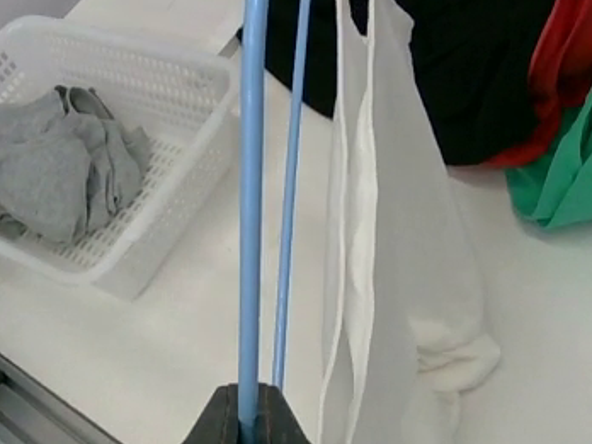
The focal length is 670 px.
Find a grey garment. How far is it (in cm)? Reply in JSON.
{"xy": [56, 170], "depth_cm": 66.7}
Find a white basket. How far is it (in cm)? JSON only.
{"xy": [170, 91], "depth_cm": 68.7}
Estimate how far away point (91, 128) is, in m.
0.704
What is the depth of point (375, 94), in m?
0.281
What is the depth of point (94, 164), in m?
0.693
